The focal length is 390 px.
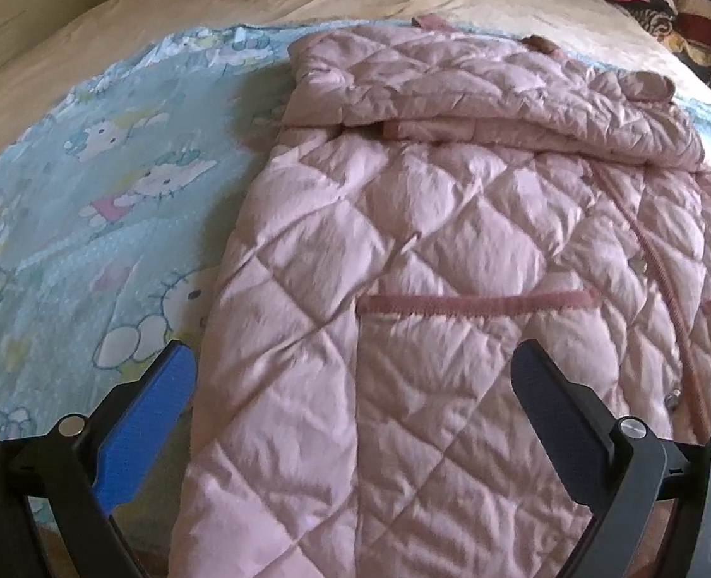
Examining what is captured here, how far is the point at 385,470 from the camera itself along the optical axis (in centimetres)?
16.0

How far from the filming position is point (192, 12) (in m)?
0.669

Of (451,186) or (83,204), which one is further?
(83,204)

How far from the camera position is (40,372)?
0.194m

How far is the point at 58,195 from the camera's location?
29.5 cm

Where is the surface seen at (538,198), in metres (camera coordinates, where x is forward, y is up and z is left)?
(0.252, 0.061, -0.131)

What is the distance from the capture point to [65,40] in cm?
63.6

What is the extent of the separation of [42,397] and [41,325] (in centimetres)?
5.5

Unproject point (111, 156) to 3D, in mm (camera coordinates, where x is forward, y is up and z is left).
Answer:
(331, 130, 256)

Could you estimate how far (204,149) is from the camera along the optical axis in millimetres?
328

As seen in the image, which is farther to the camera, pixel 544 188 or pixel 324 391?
pixel 544 188

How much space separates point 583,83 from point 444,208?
0.253 metres

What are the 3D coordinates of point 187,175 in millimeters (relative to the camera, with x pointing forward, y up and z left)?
(303, 94, 145)

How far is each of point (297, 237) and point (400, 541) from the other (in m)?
0.170

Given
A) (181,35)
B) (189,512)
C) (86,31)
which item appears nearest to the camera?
(189,512)

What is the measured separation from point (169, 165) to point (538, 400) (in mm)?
342

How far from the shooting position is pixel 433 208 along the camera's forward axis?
240mm

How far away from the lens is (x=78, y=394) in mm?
190

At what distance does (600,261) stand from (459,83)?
0.171m

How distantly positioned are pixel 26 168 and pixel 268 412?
1.416 ft

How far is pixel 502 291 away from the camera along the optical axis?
20.3 cm

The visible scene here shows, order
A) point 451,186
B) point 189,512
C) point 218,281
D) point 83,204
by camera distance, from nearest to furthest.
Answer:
point 189,512 → point 218,281 → point 451,186 → point 83,204
